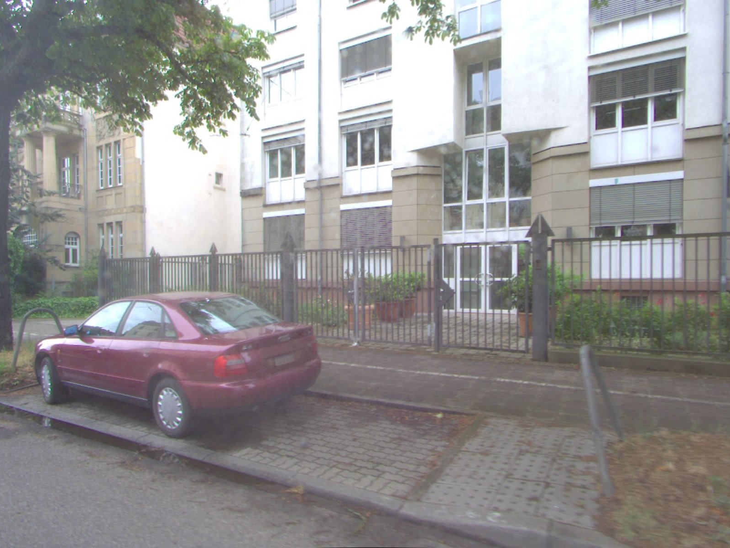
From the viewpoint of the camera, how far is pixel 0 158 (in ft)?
28.4

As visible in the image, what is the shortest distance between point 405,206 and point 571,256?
5419 millimetres

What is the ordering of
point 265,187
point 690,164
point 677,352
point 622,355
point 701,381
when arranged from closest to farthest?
point 701,381, point 622,355, point 677,352, point 690,164, point 265,187

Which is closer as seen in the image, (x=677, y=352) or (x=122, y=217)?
(x=677, y=352)

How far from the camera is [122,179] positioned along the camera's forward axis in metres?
26.5

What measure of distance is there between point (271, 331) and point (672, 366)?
571cm

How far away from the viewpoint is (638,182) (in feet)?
38.6

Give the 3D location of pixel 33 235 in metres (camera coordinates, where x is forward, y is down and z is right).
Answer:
(24.65, -2.01, -18.04)

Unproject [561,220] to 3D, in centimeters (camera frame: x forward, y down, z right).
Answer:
(1266, -145, 556)

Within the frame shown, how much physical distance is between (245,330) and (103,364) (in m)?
1.86

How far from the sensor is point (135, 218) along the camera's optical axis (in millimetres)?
22848

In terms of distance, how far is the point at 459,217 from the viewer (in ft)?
52.6

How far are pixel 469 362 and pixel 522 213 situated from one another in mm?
10642

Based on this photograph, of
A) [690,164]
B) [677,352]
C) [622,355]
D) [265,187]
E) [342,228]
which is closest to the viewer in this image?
[622,355]

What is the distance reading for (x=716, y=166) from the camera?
10905 mm

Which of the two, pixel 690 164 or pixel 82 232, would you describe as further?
pixel 82 232

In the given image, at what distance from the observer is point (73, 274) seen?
24366mm

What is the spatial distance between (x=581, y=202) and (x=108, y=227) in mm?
22951

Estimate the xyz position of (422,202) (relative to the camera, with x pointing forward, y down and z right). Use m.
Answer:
(14.90, -2.29, 1.91)

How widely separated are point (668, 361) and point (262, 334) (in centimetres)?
576

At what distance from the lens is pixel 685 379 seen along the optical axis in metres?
6.09

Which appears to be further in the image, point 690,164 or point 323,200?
point 323,200

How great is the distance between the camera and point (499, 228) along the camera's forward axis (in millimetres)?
14115
